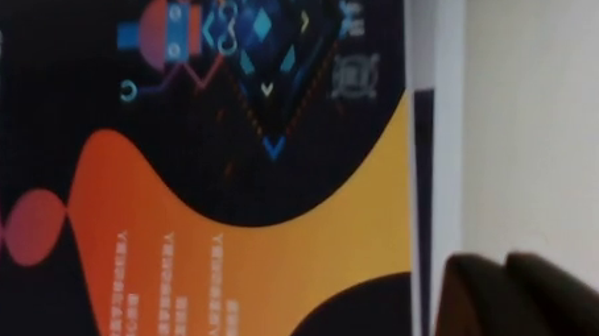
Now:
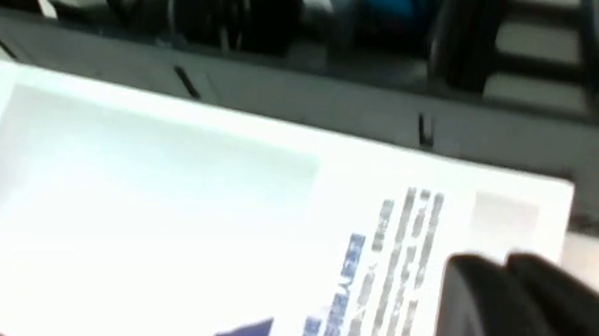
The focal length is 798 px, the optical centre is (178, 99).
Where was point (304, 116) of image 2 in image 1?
out of view
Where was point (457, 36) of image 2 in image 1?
out of view
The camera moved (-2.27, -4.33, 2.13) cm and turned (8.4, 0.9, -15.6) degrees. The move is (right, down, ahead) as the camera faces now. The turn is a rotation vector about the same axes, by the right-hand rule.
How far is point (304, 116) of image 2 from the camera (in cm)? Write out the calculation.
In image 1: out of view, so can't triangulate
Depth by eye ≈ 27.2 cm
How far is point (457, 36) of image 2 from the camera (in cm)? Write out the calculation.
In image 1: out of view, so can't triangulate
Depth by eye ≈ 24.9 cm
